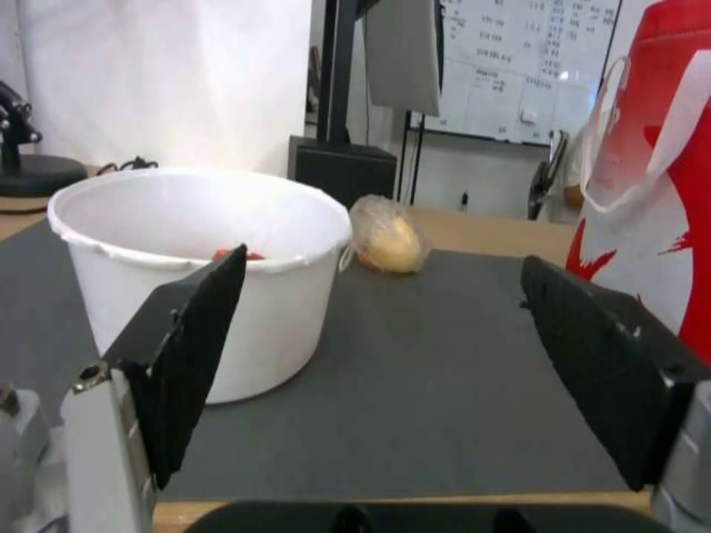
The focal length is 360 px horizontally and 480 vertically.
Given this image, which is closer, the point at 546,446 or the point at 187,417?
the point at 187,417

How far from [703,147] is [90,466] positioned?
48.2 cm

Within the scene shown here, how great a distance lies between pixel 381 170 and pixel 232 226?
0.369 meters

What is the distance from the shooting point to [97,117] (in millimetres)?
739

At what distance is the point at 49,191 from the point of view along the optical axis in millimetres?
568

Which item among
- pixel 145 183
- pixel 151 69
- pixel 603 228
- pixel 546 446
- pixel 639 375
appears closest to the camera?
pixel 639 375

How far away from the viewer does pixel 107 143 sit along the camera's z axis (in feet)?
2.472

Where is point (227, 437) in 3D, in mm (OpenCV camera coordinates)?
(-88, 89, 245)

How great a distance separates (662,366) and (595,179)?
443mm

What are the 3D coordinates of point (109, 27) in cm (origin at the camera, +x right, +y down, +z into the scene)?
(-48.3, -35.0, 70.2)

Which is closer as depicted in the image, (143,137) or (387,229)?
(387,229)

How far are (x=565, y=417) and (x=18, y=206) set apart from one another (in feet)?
2.345

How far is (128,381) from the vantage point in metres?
0.075

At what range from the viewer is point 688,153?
34.9 centimetres

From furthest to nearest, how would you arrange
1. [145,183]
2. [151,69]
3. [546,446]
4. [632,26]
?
1. [632,26]
2. [151,69]
3. [145,183]
4. [546,446]

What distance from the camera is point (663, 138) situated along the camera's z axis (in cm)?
34.8

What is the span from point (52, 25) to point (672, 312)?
1050 mm

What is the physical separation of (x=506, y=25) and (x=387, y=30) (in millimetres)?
1457

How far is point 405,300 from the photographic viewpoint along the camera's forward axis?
1.461 feet

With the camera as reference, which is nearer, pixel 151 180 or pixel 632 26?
pixel 151 180

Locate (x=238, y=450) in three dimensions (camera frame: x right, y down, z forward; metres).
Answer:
(-0.078, 0.094, 0.239)

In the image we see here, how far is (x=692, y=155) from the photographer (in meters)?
0.346

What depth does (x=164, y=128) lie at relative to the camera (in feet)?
2.498
